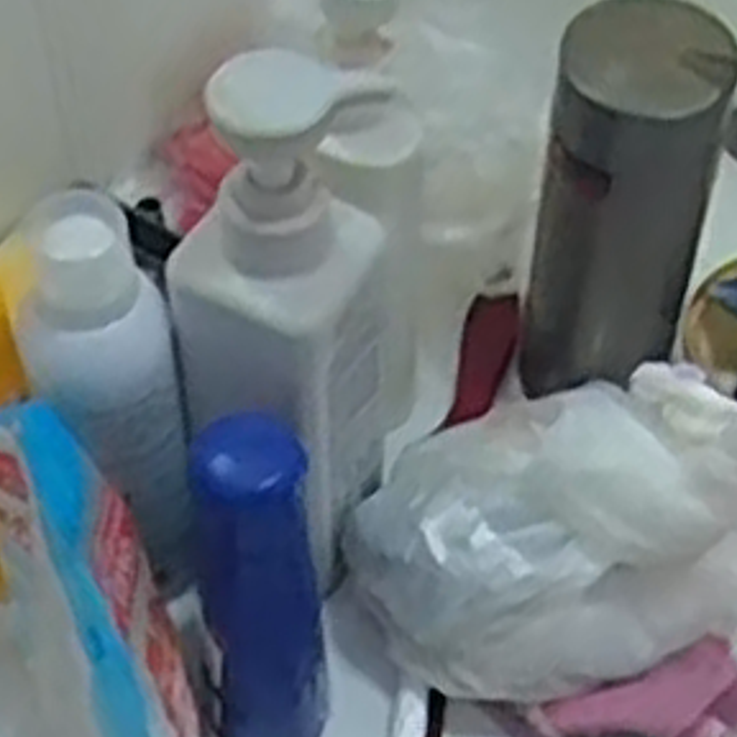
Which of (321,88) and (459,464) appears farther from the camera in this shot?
(459,464)

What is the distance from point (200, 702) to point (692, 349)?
0.28 meters

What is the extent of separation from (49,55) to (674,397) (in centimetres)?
31.7

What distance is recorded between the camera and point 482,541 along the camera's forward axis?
0.59 m

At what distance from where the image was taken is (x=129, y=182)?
2.654 feet

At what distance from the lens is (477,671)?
609 mm

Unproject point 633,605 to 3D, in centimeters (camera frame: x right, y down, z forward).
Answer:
(9.8, 8.8, 60.9)

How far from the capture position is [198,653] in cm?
60.2

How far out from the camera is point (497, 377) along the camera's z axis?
73.8 centimetres

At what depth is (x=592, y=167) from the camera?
2.029 ft

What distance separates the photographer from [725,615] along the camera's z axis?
0.62 meters

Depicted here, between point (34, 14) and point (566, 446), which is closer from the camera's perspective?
point (566, 446)

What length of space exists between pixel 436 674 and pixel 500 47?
1.054 ft

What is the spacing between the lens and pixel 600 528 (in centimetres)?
58.1

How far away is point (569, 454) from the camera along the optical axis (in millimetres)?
594

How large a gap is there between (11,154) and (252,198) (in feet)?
0.74

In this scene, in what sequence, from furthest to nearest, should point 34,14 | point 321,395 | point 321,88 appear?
point 34,14, point 321,395, point 321,88

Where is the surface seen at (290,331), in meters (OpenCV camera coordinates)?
(-0.025, -0.012, 0.538)

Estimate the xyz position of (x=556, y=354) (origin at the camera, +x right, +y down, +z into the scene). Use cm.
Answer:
(8.0, -0.6, 70.3)

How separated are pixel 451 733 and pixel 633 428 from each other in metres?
0.14

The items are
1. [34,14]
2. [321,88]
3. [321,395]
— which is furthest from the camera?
[34,14]

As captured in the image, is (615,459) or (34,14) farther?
(34,14)

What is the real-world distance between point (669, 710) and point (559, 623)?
0.06 meters
